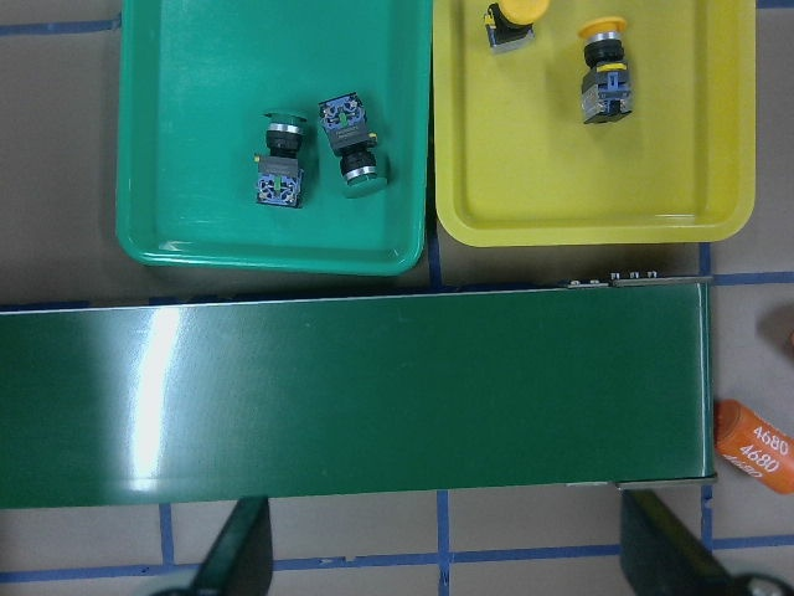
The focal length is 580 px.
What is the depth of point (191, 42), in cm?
48.3
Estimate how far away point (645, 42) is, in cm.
49.0
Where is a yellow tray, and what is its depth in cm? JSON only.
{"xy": [527, 176], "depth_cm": 49.5}
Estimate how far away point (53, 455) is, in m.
0.438
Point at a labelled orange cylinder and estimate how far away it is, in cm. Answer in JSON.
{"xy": [751, 443], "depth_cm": 48.0}
